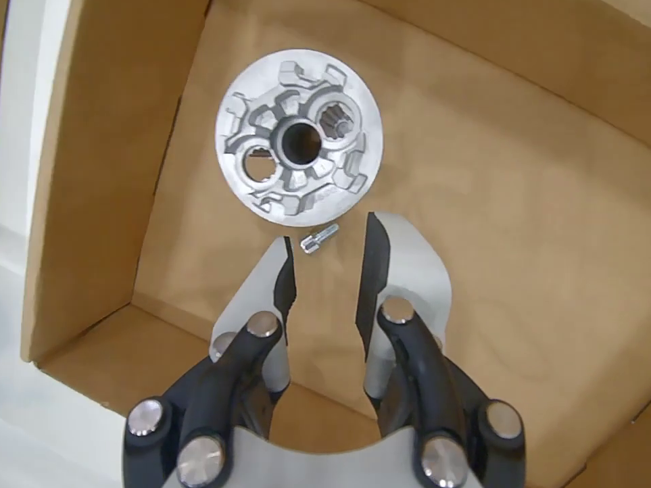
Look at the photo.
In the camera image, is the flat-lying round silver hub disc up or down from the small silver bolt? up
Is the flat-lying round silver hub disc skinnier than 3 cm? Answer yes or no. no
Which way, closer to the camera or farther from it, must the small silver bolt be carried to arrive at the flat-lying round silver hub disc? closer
